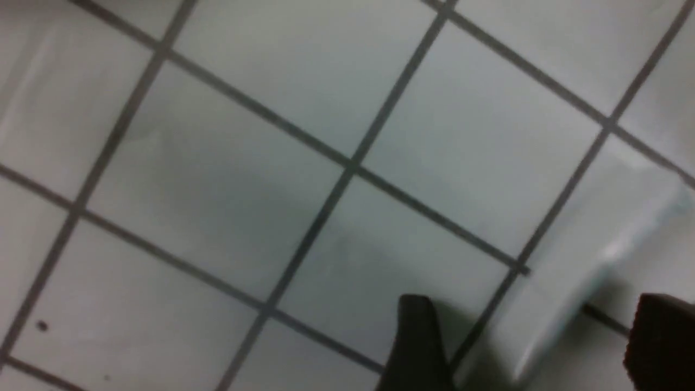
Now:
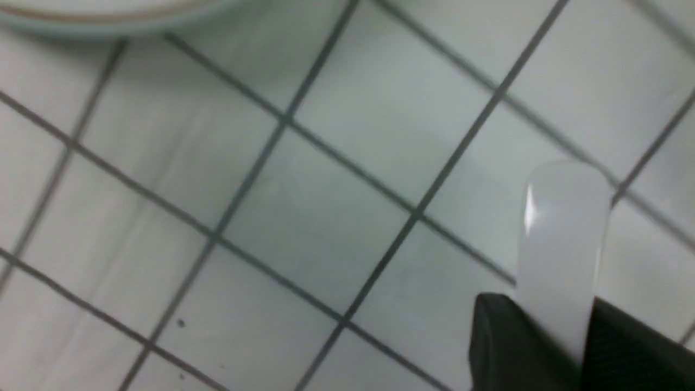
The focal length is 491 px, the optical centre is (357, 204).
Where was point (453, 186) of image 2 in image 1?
[398, 129]
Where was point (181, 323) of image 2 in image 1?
[43, 327]
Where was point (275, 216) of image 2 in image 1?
[160, 178]
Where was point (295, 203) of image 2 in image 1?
[186, 159]
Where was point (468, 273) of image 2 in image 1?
[421, 241]
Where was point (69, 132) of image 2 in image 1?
out of view
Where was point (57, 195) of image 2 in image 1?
out of view
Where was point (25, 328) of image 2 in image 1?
out of view
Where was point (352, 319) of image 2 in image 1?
[277, 306]
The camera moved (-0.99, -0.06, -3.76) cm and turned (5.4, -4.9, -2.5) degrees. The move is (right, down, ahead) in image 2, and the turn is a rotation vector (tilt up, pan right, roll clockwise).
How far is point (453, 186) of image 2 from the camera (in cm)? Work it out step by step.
In image 1: (398, 129)
Lens distortion: small
With the camera's turn undone = (398, 129) rotated by (-5.4, 4.9, 2.5) degrees = (442, 178)
Parallax in x = 442 - 453 = -11 px
Pixels from centre = 442 - 357 = 85 px
Depth = (focal length * move right - pixels from centre * move ahead) / parallax = (491 * (-0.99) - 85 * (-3.76)) / (-11) = (-486.09 - (-319.6)) / (-11) = -166.49 / (-11) = 15.1 cm
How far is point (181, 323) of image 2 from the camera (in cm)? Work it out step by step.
In image 1: (43, 327)
Lens distortion: small
With the camera's turn undone = (43, 327) rotated by (-5.4, 4.9, 2.5) degrees = (86, 357)
Parallax in x = 86 - 181 = -95 px
Pixels from centre = 86 - 357 = -271 px
Depth = (focal length * move right - pixels from centre * move ahead) / parallax = (491 * (-0.99) - (-271) * (-3.76)) / (-95) = (-486.09 - 1018.96) / (-95) = -1505.05 / (-95) = 15.8 cm
